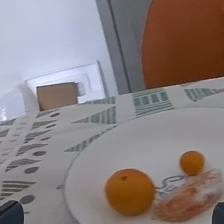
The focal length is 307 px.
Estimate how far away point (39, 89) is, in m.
1.766
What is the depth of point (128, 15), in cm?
159.5
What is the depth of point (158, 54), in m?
0.698
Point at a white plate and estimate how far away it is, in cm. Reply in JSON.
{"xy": [189, 127], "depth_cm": 33.2}
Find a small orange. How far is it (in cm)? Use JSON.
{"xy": [192, 162], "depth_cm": 28.3}
